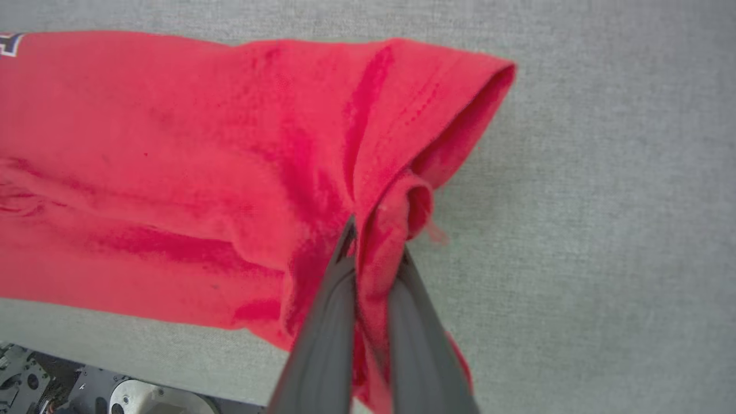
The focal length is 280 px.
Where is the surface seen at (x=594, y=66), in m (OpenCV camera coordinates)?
(0.102, -0.061, 0.122)

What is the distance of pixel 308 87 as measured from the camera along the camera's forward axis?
0.410 feet

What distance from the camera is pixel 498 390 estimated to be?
13.7 centimetres

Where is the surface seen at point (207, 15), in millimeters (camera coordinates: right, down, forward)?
(-79, -94, 137)

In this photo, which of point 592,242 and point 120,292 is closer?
point 592,242

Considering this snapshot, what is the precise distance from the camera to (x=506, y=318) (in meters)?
0.133

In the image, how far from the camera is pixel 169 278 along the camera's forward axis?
0.467 ft

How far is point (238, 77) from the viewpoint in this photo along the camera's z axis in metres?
0.127

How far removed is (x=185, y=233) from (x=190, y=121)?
5.4cm

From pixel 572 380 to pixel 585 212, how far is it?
0.083 m

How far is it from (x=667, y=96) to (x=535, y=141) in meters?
0.062

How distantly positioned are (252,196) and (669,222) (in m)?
0.190

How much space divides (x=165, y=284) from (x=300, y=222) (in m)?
0.085

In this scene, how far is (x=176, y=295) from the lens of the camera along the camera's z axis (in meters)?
0.145

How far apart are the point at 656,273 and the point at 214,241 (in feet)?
0.695

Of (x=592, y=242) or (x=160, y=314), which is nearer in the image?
(x=592, y=242)

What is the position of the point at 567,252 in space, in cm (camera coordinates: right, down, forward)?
(9.2, 2.3, 12.7)

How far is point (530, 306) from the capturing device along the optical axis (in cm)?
13.1

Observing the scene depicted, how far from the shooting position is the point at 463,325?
0.135 meters

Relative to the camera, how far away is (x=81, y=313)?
0.530 ft

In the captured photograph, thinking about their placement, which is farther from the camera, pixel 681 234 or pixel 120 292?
pixel 120 292
